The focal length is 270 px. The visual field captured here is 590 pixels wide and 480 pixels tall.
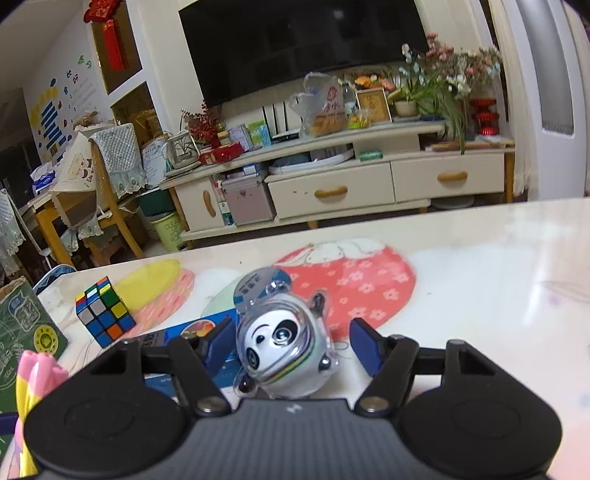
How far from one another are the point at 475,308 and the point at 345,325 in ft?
0.30

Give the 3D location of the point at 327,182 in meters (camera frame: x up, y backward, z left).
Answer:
(0.295, -1.056, -0.130)

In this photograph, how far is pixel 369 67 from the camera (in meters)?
1.04

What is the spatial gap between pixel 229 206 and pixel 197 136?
45.8 centimetres

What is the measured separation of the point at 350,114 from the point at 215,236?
905 mm

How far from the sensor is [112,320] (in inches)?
8.89

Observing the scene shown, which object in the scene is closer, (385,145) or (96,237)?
(385,145)

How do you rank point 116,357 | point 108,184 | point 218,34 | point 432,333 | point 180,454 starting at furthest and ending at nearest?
point 108,184
point 218,34
point 432,333
point 116,357
point 180,454

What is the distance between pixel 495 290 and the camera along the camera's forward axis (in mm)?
158

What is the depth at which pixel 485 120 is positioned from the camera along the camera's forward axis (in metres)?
0.89

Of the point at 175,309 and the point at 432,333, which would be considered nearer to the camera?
the point at 432,333

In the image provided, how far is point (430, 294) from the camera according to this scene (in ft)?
0.59

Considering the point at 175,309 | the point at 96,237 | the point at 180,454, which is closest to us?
the point at 180,454

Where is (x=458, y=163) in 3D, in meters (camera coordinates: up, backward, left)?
(0.360, -0.883, -0.634)

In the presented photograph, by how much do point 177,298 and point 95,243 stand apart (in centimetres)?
162.4

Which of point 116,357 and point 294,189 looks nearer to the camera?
point 116,357

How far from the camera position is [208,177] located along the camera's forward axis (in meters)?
1.19

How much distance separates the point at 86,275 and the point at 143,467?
56.6 cm

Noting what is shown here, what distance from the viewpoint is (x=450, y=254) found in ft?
0.69

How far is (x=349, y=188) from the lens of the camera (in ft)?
3.44

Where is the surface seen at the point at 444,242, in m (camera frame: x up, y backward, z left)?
(0.013, -0.226, -0.139)

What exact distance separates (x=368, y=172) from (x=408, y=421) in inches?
41.32

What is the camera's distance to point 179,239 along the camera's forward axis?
1463mm
